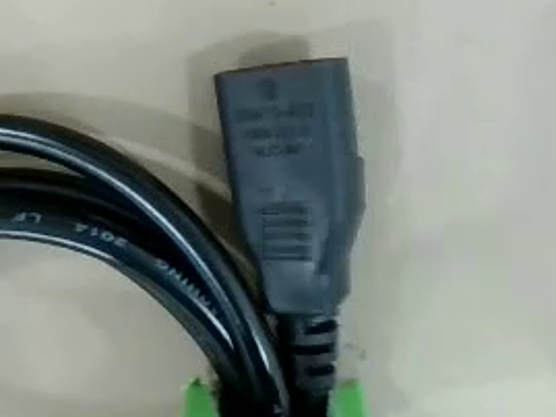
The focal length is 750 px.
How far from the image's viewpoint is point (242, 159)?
11.9cm

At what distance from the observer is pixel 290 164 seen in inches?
4.62

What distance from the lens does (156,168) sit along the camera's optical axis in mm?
140

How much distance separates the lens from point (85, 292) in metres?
0.15

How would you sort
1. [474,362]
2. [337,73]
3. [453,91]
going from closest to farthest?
[337,73]
[453,91]
[474,362]

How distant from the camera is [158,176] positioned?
0.14 meters

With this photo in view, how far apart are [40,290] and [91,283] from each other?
1.1cm

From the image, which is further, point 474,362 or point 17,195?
point 474,362

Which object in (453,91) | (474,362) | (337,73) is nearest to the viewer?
(337,73)

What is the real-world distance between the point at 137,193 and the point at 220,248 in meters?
0.02

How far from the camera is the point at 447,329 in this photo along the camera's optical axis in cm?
16.0

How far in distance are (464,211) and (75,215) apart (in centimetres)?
7.7

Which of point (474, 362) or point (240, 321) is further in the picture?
point (474, 362)

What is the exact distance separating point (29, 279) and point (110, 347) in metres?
0.02

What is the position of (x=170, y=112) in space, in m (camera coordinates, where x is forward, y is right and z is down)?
(0.137, -0.020, -0.018)

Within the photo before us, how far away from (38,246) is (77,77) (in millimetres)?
35

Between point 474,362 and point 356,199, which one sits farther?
point 474,362

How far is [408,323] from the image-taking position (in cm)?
15.8

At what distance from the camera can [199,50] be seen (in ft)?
0.44

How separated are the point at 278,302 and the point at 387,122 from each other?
4.2 cm

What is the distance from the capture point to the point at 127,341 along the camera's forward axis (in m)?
0.15

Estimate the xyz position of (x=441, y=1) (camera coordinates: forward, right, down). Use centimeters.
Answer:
(13.4, 3.0, -3.9)

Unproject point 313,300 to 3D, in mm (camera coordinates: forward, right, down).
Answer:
(125, 6, 15)
